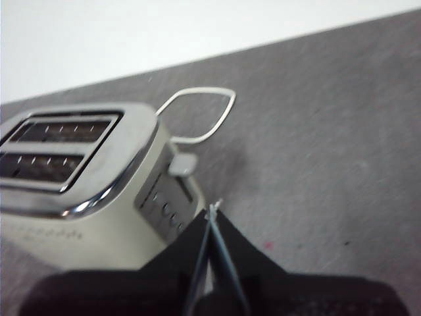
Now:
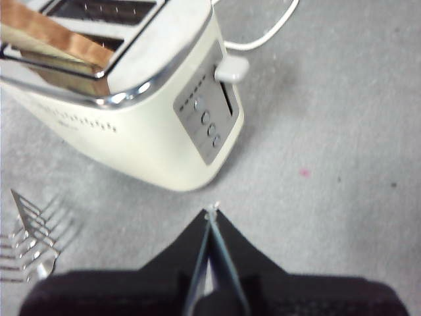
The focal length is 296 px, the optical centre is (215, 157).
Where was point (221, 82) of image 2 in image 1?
[176, 176]
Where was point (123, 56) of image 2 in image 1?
[84, 169]
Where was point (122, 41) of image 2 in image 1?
[82, 156]
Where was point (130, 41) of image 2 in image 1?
[89, 155]
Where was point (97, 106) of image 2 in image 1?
[61, 217]
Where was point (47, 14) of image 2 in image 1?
[11, 140]
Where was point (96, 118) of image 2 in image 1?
[61, 229]
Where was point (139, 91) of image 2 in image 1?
[100, 198]
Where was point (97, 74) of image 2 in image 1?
[61, 189]
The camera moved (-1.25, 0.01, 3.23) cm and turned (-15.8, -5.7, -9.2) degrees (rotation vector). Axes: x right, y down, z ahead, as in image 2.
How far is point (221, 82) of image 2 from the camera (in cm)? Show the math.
Same point in image 1: (176, 176)
Lens distortion: small
Without the rotation = (176, 176) rotated by (15.8, 5.7, 9.2) degrees = (209, 90)
Parallax in x = 209 - 221 = -12 px
Pixels from centre = 209 - 215 = -6 px
Depth = (focal length · move right - pixels from centre · move ahead) / parallax = (296 · (-1.25) - (-6) · 3.23) / (-12) = (-370 - (-19.38)) / (-12) = -350.62 / (-12) = 29.2 cm
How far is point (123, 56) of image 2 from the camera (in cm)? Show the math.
Same point in image 1: (84, 169)
Lens distortion: small
Without the rotation = (84, 169) rotated by (15.8, 5.7, 9.2) degrees = (120, 68)
Parallax in y = 68 - 56 = 12 px
Pixels from centre = 68 - 157 = -89 px
Depth = (focal length · move down - pixels from centre · move ahead) / parallax = (296 · 0.01 - (-89) · 3.23) / 12 = (2.96 - (-287.47)) / 12 = 290.43 / 12 = 24.2 cm
